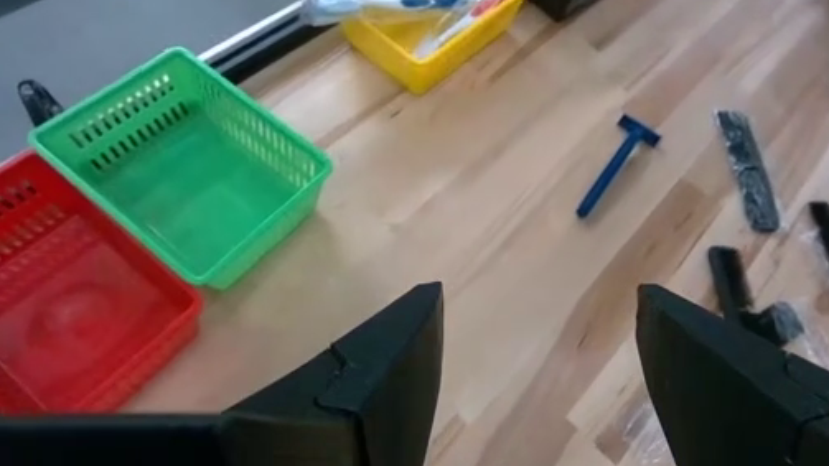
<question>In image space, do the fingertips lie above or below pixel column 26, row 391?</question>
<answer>above</answer>
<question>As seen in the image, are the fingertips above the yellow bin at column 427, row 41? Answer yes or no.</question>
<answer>no</answer>
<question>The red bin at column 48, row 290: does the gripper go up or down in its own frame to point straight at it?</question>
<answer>down</answer>
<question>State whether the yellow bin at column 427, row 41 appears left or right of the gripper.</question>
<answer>left</answer>
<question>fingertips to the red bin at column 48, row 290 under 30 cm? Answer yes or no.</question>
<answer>no</answer>
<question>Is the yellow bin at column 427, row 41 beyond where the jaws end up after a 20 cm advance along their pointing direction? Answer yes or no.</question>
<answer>yes</answer>
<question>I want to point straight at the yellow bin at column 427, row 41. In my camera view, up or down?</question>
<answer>up</answer>
